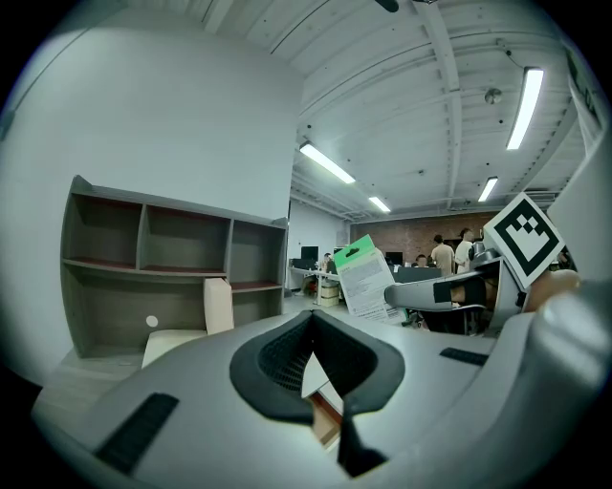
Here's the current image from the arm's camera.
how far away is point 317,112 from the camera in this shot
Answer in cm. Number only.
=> 140.0
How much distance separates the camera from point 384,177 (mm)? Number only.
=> 2710
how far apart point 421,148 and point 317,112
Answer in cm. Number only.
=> 166.9
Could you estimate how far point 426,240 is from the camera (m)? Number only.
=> 3.754
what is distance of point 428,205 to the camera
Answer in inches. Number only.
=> 144.4
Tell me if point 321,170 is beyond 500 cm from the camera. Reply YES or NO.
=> NO
